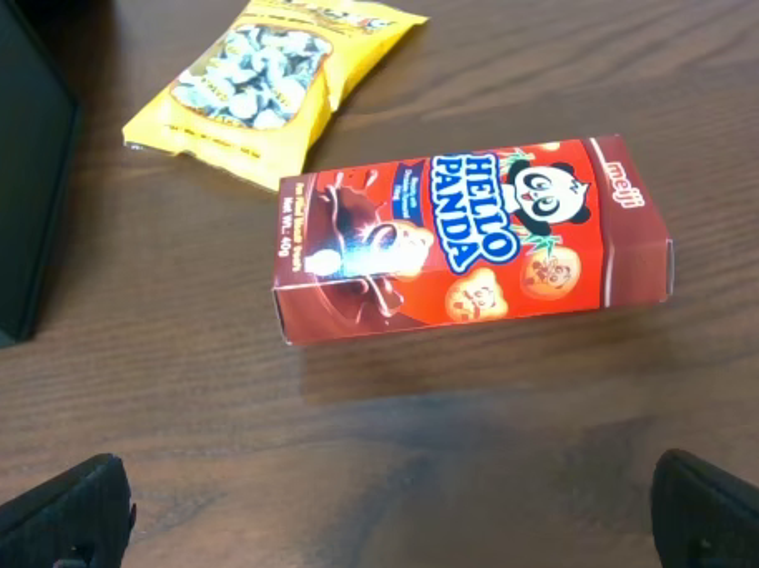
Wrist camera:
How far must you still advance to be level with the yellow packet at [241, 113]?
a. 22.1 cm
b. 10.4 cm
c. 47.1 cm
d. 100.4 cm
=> a
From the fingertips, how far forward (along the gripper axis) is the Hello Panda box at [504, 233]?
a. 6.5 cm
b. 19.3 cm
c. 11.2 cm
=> c
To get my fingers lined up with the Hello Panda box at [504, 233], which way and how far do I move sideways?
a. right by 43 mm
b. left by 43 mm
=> a
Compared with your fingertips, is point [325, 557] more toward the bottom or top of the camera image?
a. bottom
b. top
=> a
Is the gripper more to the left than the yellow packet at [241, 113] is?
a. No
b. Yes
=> a
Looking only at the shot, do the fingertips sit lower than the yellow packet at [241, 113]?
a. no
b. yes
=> b
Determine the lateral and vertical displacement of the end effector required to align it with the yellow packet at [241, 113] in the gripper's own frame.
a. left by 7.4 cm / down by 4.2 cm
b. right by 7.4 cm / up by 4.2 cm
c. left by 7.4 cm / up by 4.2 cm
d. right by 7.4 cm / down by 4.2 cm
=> c
